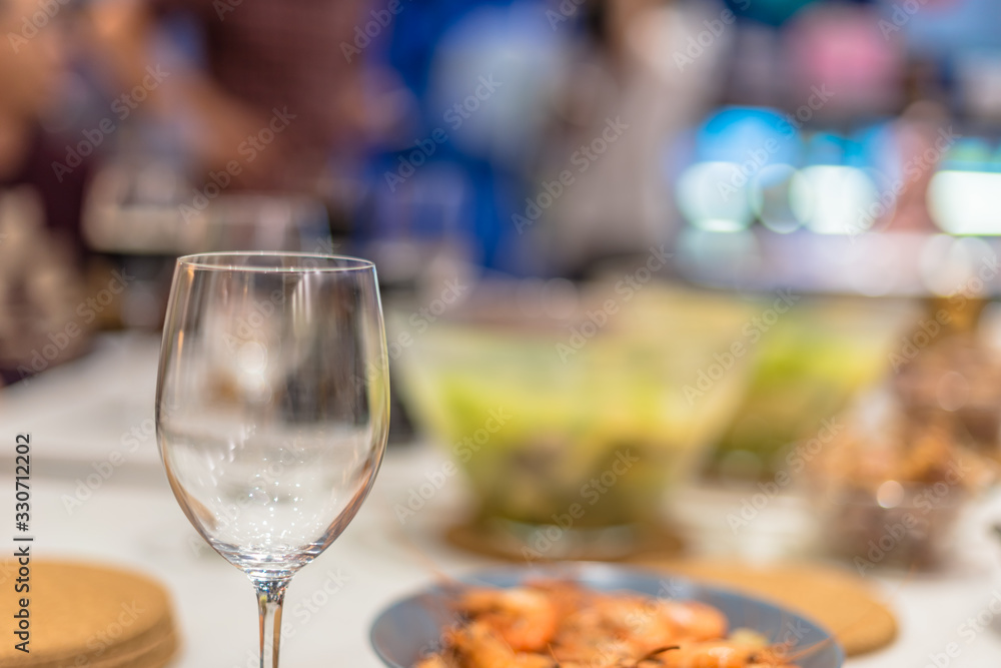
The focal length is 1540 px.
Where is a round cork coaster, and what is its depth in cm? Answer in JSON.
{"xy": [804, 596], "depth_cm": 88.9}
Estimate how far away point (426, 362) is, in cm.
104.2
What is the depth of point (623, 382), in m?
1.00
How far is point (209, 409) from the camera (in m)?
0.69
